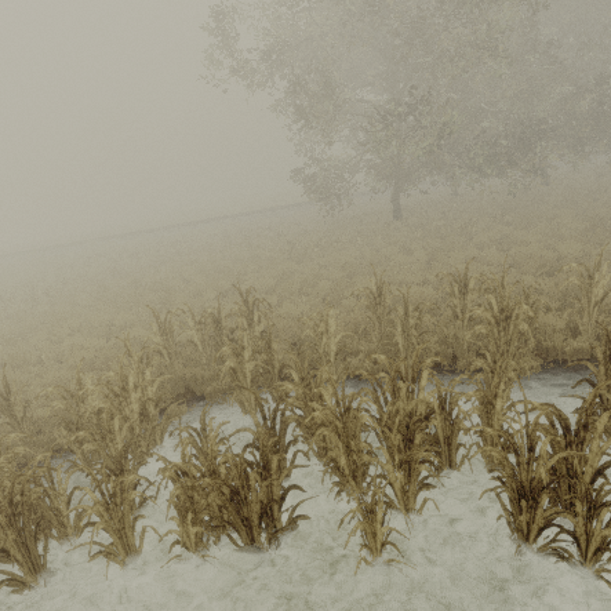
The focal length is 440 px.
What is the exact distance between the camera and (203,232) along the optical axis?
102ft

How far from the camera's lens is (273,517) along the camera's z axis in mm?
5029

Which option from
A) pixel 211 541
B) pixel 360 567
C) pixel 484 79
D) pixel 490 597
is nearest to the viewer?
pixel 490 597

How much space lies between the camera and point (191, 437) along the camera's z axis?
5.83m

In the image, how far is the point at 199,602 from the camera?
15.7 feet

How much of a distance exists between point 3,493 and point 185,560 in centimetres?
237

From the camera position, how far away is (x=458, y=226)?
1799 centimetres

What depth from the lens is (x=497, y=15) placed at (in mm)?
14581

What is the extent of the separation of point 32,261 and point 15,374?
25.2 m

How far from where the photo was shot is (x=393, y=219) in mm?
22307

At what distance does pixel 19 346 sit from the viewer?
37.9 ft

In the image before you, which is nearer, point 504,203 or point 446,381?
point 446,381

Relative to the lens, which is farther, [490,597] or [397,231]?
[397,231]

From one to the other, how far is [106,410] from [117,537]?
1610mm

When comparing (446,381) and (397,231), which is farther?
(397,231)

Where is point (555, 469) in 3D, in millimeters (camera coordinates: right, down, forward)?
(2534, 1695, 4693)

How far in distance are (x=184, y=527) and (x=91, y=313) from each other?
11.0 metres

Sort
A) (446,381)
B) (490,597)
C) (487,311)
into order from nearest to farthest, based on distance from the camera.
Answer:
1. (490,597)
2. (487,311)
3. (446,381)

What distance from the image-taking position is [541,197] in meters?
22.5

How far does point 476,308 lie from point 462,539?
3375mm

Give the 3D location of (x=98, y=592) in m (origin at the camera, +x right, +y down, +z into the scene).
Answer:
(-2.46, 3.40, 4.92)
